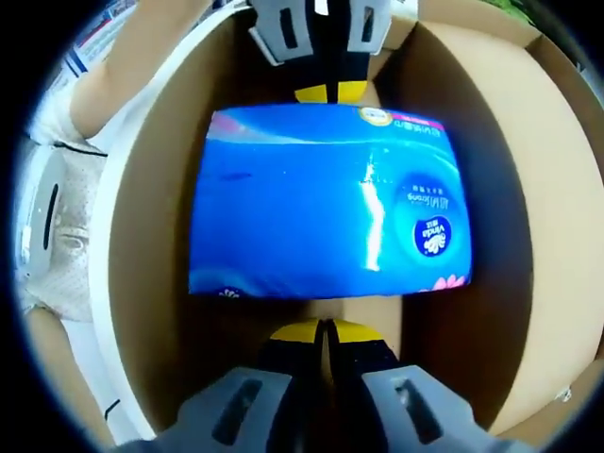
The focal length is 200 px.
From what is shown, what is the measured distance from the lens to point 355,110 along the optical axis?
0.277ft

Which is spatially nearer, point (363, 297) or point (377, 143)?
point (377, 143)

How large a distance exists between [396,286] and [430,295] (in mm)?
61

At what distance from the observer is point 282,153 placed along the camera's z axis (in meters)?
0.077

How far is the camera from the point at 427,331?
0.108 metres

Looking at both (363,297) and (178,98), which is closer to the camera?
(178,98)

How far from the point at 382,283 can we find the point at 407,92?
0.157m

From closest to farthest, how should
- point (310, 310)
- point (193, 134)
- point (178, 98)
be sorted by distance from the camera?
point (178, 98) < point (193, 134) < point (310, 310)

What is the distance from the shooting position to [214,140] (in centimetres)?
7.9

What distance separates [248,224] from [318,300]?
73mm

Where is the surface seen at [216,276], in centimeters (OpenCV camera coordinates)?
(-4.1, 1.8, 7.0)

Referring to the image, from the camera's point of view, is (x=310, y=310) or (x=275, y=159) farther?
(x=310, y=310)

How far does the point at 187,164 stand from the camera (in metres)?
0.083

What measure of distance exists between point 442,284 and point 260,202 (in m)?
0.086

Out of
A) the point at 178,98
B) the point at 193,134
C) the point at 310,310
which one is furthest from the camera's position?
the point at 310,310

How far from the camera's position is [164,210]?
68 millimetres

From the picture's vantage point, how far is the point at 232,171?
76mm

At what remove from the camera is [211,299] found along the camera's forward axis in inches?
4.15

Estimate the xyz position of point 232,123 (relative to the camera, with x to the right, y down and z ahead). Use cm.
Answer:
(-4.3, -5.3, 8.1)

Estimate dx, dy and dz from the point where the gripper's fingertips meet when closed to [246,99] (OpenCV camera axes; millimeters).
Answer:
(-76, -171, 12)

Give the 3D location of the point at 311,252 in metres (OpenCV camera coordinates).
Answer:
(-0.003, 0.008, 0.072)

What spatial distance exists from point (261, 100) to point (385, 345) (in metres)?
0.194

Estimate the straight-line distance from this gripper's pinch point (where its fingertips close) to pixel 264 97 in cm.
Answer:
18.3

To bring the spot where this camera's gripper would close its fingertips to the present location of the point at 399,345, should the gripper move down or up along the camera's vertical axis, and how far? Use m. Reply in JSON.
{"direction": "down", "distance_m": 0.029}

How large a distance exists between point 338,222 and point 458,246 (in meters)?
0.058

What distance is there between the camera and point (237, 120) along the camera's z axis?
8.1cm

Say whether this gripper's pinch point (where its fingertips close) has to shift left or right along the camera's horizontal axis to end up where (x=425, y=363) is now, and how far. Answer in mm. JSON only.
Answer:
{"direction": "right", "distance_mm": 63}
